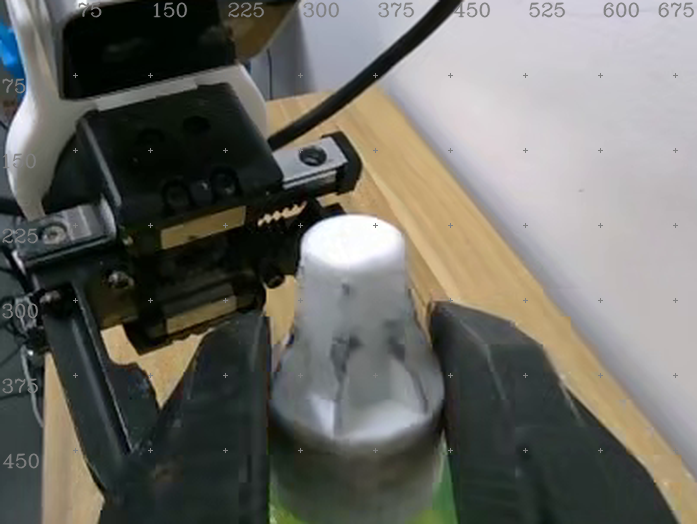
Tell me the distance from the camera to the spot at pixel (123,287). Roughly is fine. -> 14 centimeters
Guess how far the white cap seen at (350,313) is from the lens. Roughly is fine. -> 8 centimeters
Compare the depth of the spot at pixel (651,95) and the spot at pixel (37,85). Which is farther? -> The spot at pixel (651,95)
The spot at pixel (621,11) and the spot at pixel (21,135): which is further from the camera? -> The spot at pixel (621,11)
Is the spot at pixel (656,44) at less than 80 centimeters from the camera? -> Yes
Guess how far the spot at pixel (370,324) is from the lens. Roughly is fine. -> 9 centimeters
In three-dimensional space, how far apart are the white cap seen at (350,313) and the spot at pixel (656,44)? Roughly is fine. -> 30 centimeters
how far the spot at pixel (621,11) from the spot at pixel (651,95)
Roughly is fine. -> 5 centimeters
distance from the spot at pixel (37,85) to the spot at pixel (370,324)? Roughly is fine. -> 9 centimeters
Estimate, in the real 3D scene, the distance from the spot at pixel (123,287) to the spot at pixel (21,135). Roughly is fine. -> 4 centimeters
